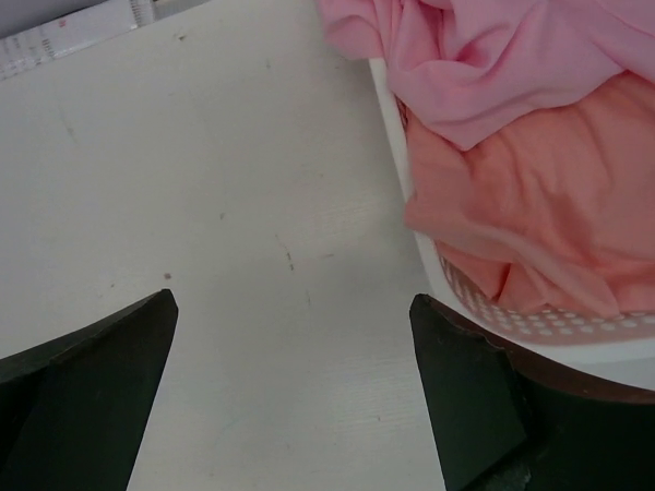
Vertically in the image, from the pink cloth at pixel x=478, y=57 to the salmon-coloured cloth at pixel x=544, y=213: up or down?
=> Down
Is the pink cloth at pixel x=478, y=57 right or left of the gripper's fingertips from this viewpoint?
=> Right
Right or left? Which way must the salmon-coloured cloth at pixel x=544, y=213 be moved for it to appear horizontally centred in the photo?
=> Left
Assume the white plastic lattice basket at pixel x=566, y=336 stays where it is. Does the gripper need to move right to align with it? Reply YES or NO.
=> YES
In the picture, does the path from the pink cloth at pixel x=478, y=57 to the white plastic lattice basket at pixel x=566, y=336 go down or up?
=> Down
